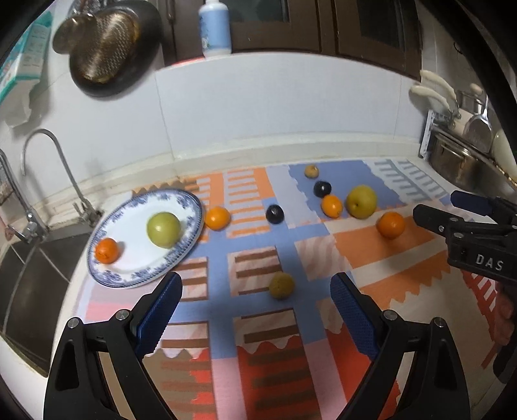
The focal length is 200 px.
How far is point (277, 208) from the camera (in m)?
0.272
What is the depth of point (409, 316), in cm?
15.0
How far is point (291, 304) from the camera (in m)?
0.188
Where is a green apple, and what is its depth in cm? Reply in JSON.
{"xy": [163, 229], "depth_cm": 23.2}
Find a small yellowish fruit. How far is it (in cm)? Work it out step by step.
Pixel: (282, 284)
Opposite edges: (275, 299), (288, 274)
Size in pixels = √((288 - 275)² + (299 - 274)²) = 28 px
True size ≈ 2.8 cm
Depth = focal length × true size / size in pixels = 200 × 2.8 / 28 = 20.0 cm
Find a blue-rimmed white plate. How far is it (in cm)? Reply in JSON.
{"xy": [107, 278], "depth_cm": 20.6}
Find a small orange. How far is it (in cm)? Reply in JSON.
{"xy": [106, 249], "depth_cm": 22.2}
